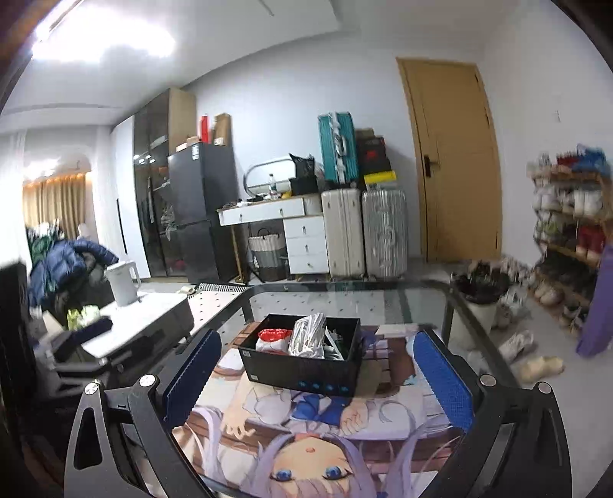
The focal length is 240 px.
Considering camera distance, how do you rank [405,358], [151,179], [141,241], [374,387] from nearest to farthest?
1. [374,387]
2. [405,358]
3. [151,179]
4. [141,241]

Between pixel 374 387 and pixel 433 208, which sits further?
pixel 433 208

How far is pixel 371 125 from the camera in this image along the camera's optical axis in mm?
1908

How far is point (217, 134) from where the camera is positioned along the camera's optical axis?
217.5 cm

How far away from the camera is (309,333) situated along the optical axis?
36.4 centimetres

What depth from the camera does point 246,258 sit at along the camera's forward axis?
2.38 metres

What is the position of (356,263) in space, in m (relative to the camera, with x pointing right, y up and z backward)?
(0.308, 0.012, -1.856)

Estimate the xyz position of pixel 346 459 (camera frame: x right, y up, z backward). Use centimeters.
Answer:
(3.4, -22.5, -20.2)

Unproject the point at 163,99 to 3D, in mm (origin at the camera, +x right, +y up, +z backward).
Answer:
(-1819, 1955, -1780)

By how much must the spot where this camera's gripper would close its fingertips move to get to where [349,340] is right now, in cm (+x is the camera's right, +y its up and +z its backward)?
(5.7, -10.2, -28.6)

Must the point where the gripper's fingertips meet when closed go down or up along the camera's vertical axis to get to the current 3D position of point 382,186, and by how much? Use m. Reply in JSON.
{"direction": "up", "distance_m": 0.654}

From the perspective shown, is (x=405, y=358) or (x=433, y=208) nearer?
(x=405, y=358)

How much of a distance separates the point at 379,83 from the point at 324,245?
1.72 m

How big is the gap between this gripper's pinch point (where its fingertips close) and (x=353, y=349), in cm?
21.2

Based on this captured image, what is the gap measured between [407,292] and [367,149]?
57.01 inches

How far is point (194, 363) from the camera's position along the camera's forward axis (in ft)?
0.26

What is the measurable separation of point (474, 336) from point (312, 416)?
1.150ft

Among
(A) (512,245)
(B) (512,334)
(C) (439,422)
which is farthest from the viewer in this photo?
(A) (512,245)

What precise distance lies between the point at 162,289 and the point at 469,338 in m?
2.81

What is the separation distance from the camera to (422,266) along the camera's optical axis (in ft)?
6.81

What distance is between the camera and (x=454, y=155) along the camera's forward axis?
5.882 feet

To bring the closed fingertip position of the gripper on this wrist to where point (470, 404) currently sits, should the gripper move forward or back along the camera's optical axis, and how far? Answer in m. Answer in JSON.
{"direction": "back", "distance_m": 0.073}

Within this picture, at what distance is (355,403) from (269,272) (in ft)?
6.30

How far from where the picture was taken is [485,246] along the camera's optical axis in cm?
196.8

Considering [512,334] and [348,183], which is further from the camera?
[348,183]

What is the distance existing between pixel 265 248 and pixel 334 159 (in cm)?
97.2

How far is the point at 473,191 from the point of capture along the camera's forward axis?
6.064 feet
